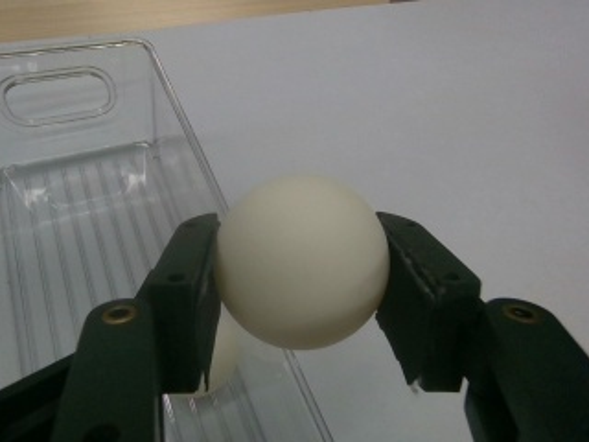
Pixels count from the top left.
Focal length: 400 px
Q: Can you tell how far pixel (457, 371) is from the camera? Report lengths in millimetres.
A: 68 mm
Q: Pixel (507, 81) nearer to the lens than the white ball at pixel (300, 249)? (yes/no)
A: No
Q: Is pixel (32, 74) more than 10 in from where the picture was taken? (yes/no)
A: No
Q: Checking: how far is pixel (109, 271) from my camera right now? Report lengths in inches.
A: 8.0 in
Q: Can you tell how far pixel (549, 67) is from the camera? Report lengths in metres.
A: 0.417 m
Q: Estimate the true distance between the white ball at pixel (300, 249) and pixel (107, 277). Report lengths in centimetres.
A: 16.6 cm
